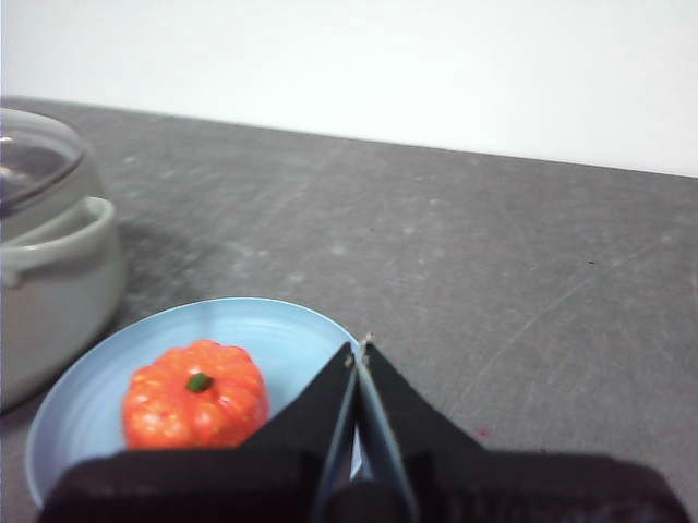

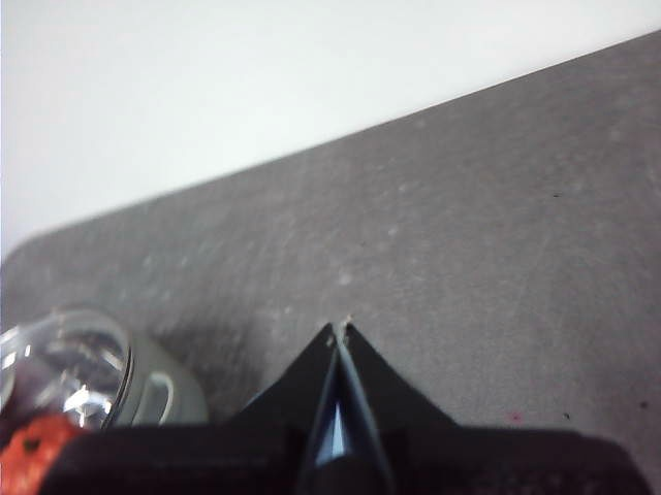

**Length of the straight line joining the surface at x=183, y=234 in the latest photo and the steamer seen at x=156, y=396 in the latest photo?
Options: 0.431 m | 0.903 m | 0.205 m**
0.431 m

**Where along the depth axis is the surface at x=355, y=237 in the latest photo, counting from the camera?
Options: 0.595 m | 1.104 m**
0.595 m

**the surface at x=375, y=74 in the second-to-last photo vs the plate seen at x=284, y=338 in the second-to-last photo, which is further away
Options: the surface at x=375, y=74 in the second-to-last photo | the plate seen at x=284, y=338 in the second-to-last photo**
the surface at x=375, y=74 in the second-to-last photo

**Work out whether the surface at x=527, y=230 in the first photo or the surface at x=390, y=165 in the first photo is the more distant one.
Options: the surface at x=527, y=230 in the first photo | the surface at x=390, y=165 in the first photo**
the surface at x=390, y=165 in the first photo

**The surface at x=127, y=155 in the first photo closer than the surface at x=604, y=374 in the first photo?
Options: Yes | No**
No

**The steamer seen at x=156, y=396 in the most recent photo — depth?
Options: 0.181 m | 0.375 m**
0.375 m

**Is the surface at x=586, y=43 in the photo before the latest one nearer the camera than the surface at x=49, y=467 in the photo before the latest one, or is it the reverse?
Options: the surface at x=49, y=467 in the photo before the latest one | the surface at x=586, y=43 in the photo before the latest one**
the surface at x=49, y=467 in the photo before the latest one

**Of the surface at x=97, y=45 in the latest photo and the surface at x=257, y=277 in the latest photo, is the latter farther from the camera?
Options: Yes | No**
No

